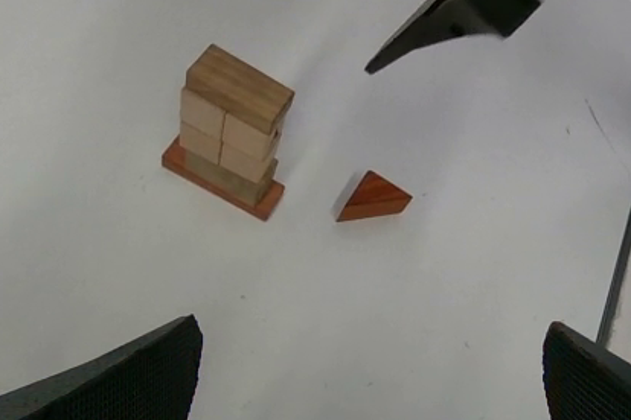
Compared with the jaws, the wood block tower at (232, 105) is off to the left.
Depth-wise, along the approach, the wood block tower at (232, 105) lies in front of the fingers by twenty-two centimetres.
